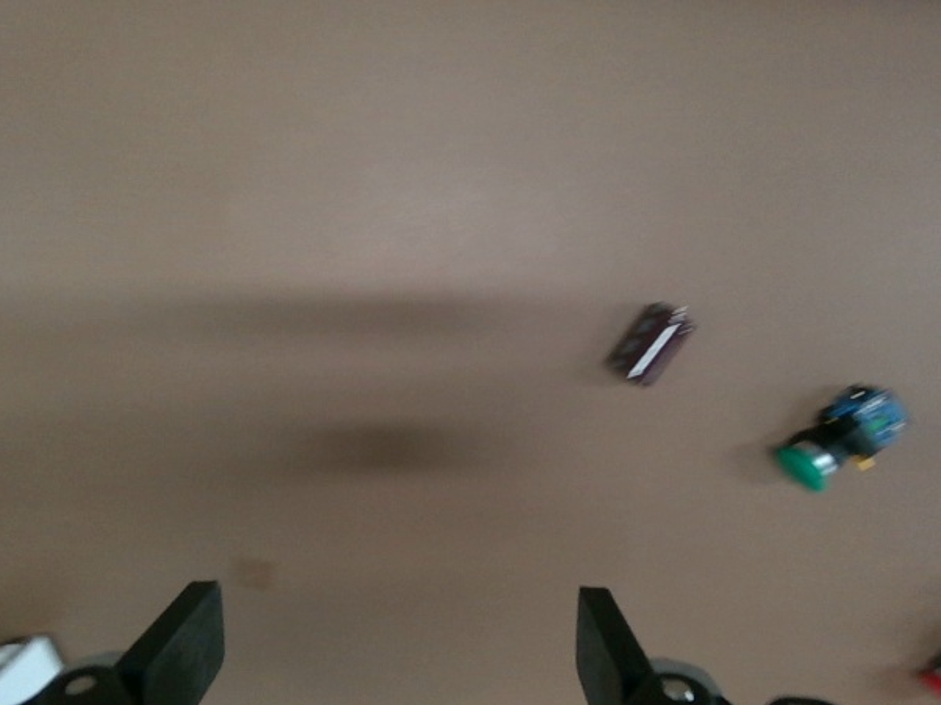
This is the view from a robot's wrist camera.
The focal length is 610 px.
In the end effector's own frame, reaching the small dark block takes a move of 14.5 centimeters right, 5.6 centimeters up and 23.6 centimeters forward.
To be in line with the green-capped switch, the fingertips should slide 28.0 centimeters right.
